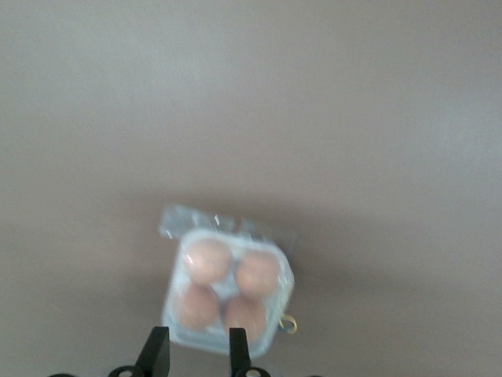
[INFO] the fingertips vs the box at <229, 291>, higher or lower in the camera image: Lower.
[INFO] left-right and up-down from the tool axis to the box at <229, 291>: 2 cm to the right; 2 cm down.
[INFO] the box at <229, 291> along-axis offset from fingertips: 16 cm.
